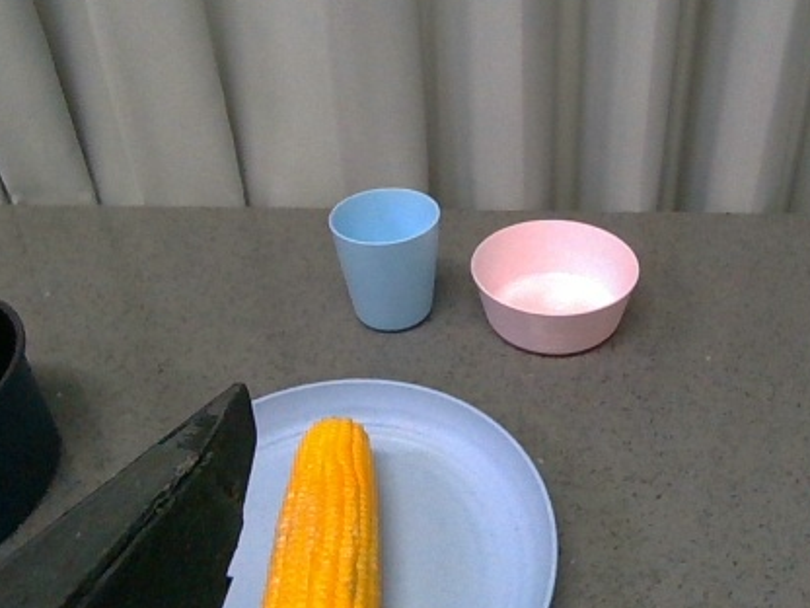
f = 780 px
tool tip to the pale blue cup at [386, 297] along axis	369 millimetres.
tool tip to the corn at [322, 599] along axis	128 millimetres.
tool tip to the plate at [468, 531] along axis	196 millimetres.
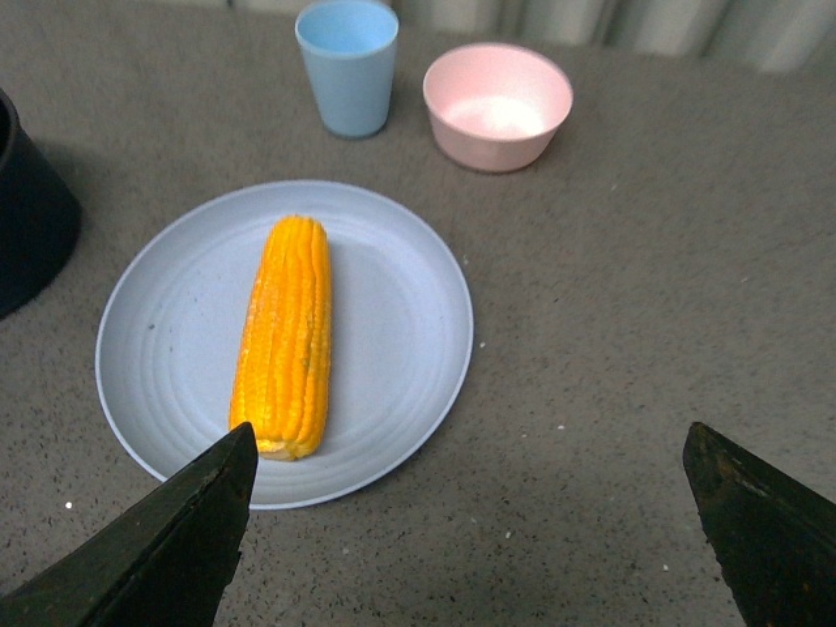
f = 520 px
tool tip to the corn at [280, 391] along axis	137 millimetres.
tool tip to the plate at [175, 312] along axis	219 millimetres.
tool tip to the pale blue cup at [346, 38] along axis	408 millimetres.
